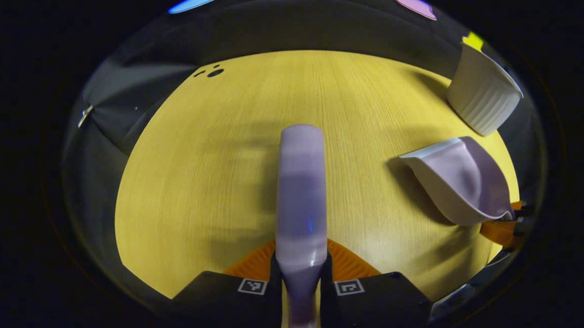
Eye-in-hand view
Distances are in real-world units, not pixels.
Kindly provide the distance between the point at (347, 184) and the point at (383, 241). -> 3 inches.
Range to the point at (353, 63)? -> 13 inches.
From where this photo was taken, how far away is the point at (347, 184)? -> 7 inches.
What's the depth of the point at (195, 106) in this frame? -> 11 inches.
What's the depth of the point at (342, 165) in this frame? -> 7 inches.
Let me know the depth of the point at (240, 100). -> 10 inches.
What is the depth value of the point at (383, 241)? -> 5 inches.
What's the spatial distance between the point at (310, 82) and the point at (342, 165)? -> 8 inches.
